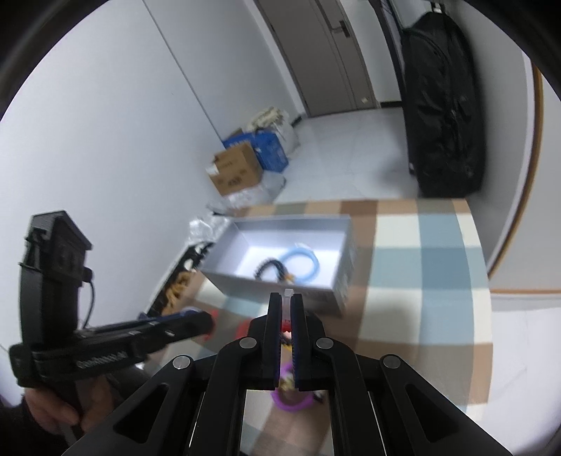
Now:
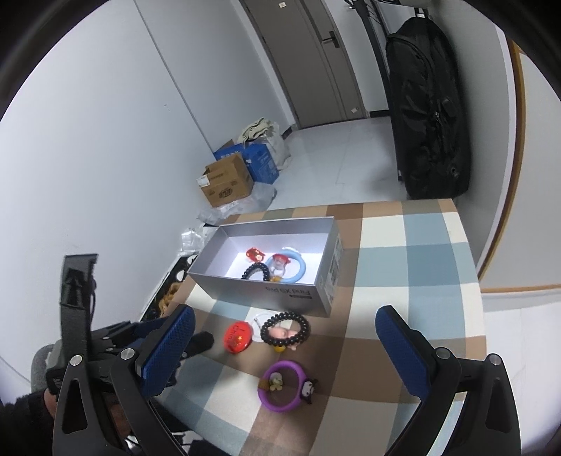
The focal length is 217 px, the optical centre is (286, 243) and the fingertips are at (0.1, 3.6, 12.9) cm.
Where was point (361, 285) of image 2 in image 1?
[375, 285]
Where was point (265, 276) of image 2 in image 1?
[280, 275]
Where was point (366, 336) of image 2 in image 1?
[379, 338]
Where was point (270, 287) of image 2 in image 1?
[285, 288]
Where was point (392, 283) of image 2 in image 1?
[406, 285]
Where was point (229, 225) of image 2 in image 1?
[241, 220]
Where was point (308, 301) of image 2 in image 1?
[323, 303]
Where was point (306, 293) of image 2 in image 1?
[322, 295]
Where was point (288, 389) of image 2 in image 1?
[300, 389]
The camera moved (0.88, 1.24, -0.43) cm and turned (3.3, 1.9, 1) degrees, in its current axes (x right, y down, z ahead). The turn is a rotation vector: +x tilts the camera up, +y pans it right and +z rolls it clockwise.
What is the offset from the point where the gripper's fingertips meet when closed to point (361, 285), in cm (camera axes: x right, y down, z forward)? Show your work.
In image 1: (375, 285)
Lens distortion: too large to triangulate
Depth ≈ 23.6 cm
Right of the camera ≈ 8.7 cm
Down from the camera ≈ 4.7 cm
Offset = (right, down, depth) - fingertips = (8.7, 4.7, 23.6) - (0.1, 3.6, 12.9) = (8.6, 1.1, 10.7) cm
Between the fingers? no
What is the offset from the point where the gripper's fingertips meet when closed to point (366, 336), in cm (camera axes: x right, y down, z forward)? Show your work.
In image 1: (379, 338)
Lens distortion: too large to triangulate
Depth ≈ 19.1 cm
Right of the camera ≈ 7.9 cm
Down from the camera ≈ 9.2 cm
Offset = (right, down, depth) - fingertips = (7.9, 9.2, 19.1) - (0.1, 3.6, 12.9) = (7.8, 5.6, 6.2) cm
Between the fingers? no
